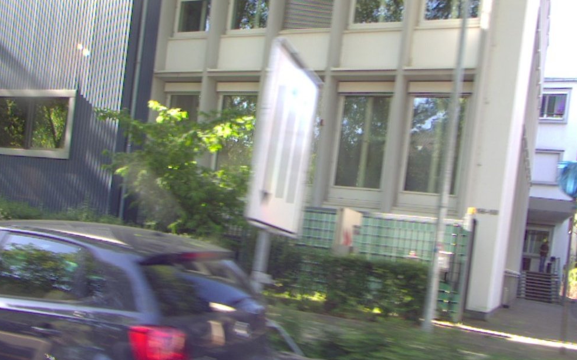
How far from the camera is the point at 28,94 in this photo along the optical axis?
17.7 m

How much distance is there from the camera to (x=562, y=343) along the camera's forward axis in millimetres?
11433

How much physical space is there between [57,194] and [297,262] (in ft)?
30.0

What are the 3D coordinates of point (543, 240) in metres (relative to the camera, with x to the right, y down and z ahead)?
(16.17, 3.74, 36.91)

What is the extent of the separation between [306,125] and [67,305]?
339cm

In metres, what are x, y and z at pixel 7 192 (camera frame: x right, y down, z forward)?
(-8.59, 0.35, 17.61)

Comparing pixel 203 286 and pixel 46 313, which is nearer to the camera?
pixel 46 313

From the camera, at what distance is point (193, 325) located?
10.5 ft

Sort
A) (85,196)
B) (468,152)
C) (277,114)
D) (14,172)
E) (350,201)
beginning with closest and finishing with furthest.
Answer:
1. (277,114)
2. (468,152)
3. (350,201)
4. (85,196)
5. (14,172)

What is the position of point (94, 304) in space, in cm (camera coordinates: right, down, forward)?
(-111, 68, 323)

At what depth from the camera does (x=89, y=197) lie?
53.4 feet

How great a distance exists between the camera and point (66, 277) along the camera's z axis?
130 inches

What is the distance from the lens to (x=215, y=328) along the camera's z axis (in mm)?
3282

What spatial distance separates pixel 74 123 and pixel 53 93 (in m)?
1.22

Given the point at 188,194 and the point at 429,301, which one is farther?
the point at 188,194

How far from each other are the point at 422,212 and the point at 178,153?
5981mm

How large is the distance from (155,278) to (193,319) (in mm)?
346

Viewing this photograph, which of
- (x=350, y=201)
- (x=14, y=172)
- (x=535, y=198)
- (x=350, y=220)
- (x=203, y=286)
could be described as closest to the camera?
(x=203, y=286)

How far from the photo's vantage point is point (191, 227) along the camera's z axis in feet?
38.3

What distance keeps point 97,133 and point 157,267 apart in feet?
46.0

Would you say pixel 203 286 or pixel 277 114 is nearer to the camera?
pixel 203 286

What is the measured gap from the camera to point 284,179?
5730 millimetres

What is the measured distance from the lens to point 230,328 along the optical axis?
3.46m
